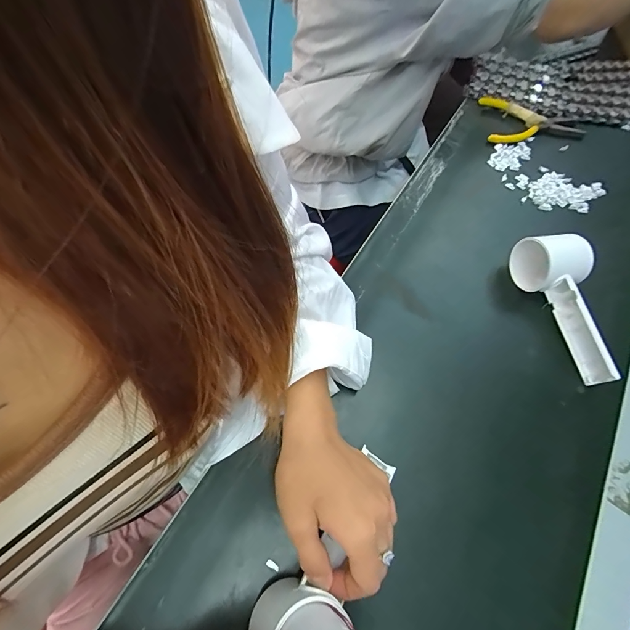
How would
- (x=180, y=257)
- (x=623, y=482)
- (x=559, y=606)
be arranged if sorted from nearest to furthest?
(x=180, y=257), (x=559, y=606), (x=623, y=482)

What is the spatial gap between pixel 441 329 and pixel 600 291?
20.2 centimetres

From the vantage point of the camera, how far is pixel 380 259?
39.2 centimetres

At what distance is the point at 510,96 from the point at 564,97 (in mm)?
80

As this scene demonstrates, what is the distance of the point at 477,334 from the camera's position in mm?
378

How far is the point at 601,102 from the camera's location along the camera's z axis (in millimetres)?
508

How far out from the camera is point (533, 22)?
0.409 metres

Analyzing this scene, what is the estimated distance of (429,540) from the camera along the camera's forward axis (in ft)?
1.072

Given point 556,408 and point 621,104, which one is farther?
point 621,104

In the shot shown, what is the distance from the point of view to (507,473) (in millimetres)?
334

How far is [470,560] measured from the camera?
30.9cm

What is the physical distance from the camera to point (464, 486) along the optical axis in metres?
0.339

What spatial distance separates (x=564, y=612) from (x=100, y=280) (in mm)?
393

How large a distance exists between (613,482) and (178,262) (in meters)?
0.398

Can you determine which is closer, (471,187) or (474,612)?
(474,612)

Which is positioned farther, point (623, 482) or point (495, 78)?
point (495, 78)

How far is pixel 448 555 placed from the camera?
1.037 ft

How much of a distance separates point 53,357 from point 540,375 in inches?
15.78

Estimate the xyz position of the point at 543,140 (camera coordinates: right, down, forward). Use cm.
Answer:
(32.6, -24.9, 49.3)

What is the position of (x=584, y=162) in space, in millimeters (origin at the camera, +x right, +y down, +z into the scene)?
(397, -225, 511)

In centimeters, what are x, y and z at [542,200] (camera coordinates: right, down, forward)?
(29.6, -14.9, 44.9)

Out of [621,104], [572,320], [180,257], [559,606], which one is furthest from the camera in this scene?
[621,104]

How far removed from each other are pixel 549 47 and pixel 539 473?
63.2 cm
